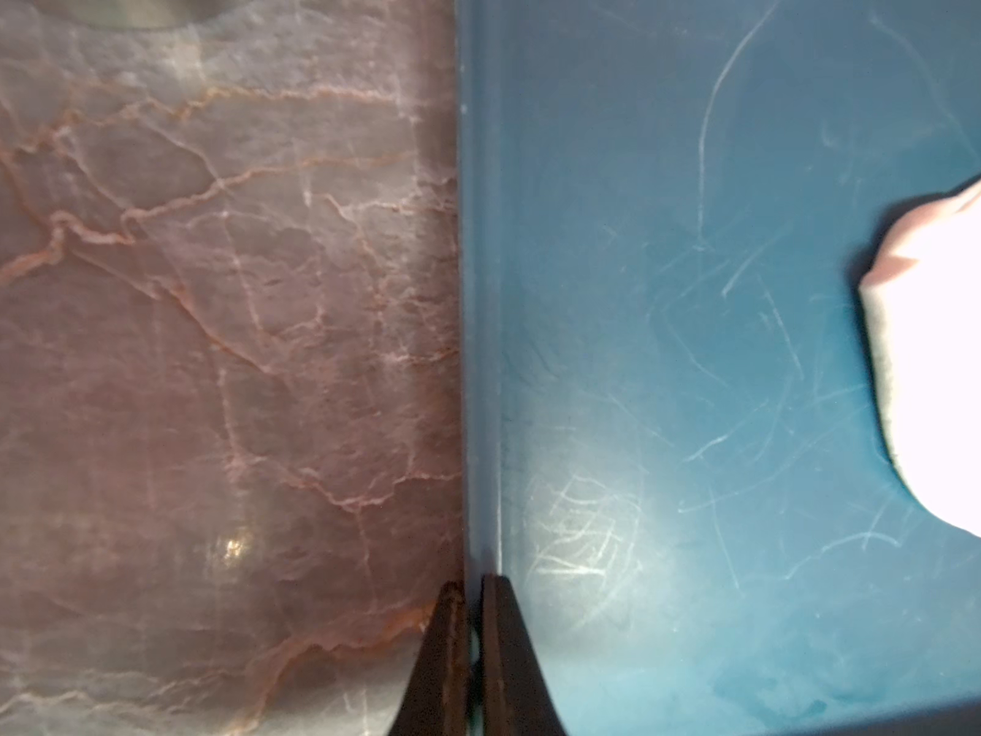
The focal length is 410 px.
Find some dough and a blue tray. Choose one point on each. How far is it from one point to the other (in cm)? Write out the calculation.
Dough: pixel (964, 282), depth ~ 9.7 cm
Blue tray: pixel (698, 149), depth ~ 9.2 cm
Offset across the image ~ 7.1 cm
Depth offset = 9.7 - 9.2 = 0.5 cm
Total distance = sqrt(offset across the image**2 + depth offset**2) = sqrt(7.1**2 + 0.5**2) = 7.1 cm
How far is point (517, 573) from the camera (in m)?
0.098
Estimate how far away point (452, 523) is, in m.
0.097
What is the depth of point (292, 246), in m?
0.086
